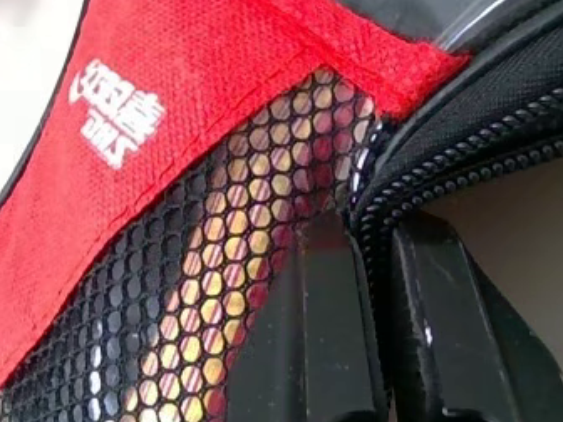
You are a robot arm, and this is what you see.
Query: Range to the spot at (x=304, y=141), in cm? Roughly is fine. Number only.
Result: 10
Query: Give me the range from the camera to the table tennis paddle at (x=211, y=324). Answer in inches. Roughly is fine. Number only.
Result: 4
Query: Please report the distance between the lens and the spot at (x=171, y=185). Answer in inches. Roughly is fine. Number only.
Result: 4
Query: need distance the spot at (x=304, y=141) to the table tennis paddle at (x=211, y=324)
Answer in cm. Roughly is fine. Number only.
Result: 3
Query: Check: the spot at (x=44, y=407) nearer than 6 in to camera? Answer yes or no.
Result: yes
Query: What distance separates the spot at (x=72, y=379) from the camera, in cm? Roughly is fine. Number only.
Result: 12
